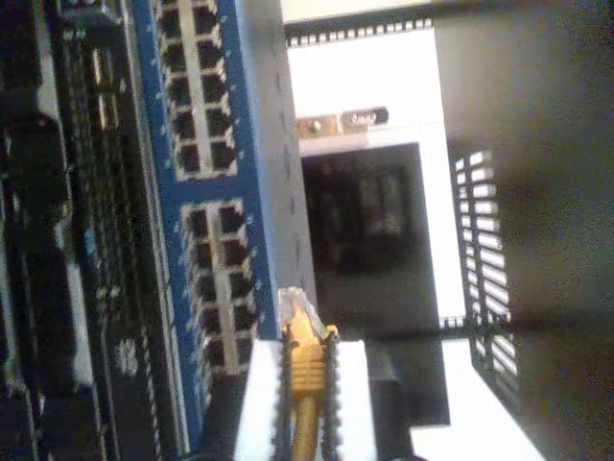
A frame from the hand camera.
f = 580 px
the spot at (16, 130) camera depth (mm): 234
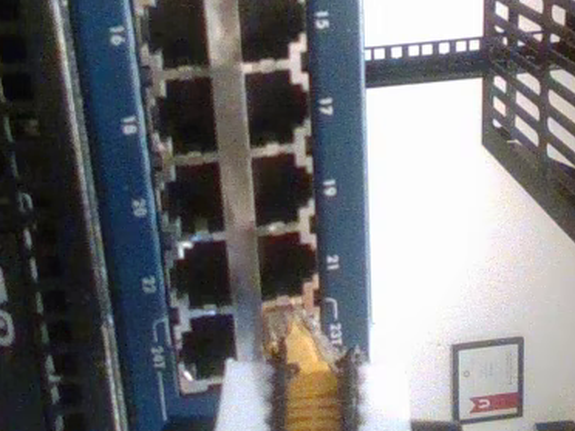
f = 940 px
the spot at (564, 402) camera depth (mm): 3992
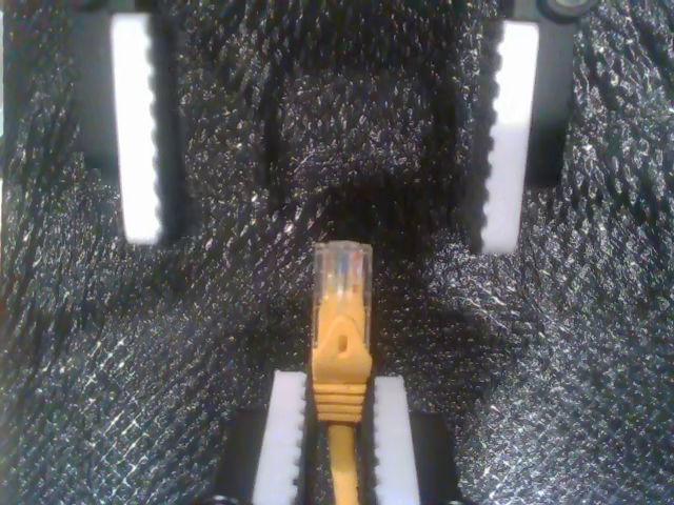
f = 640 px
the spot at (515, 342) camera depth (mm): 338
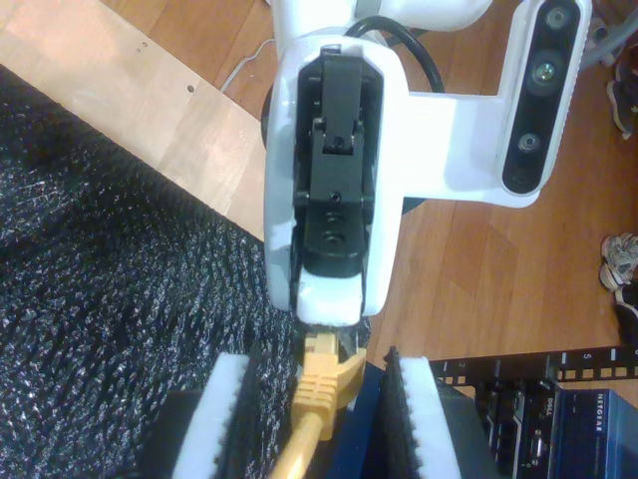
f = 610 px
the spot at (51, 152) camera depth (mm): 459
